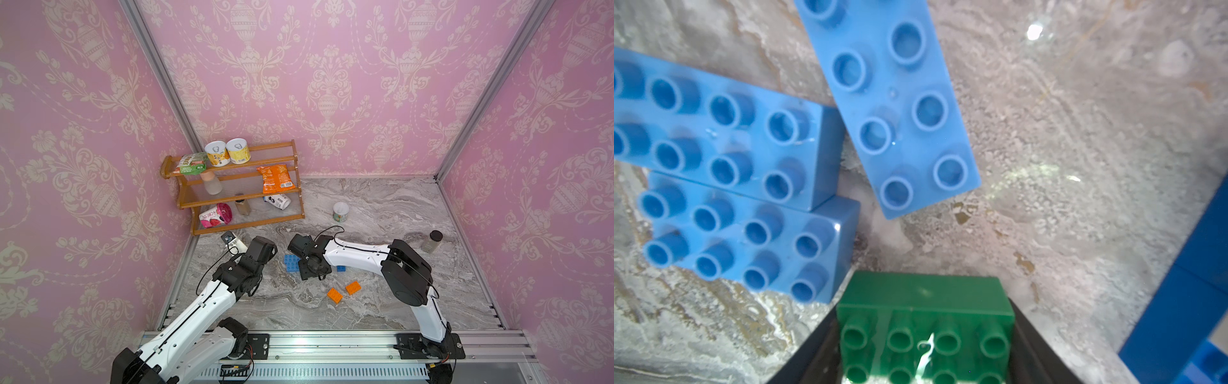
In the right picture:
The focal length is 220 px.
Estimate depth: the surface at 1088,211. Roughly is fine. Answer in a sentence.
=> The surface at 1088,211 sits about 84 millimeters away.
How far is the surface at 695,195 from where the picture was taken? Roughly is fine. Tell me briefly.
=> 69 millimeters from the camera.
how far the surface at 1088,211 from the surface at 733,159
Roughly is fine. Answer in a sentence.
=> My estimate is 122 millimeters.
Kindly provide the distance between the surface at 1111,154 and the surface at 740,232. Roughly is fine. Tell me briefly.
=> About 133 millimeters apart.
Please estimate how far the surface at 711,192 lies from the surface at 695,195. Roughly is fine. Tell me briefly.
=> Close to 5 millimeters.
Work out how far the surface at 740,232 is from the camera's viewpoint. Roughly is fine. Tell me briefly.
=> 72 millimeters from the camera.
Distance of the surface at 711,192 from the lens? Roughly is fine. Tell me briefly.
=> 69 millimeters.
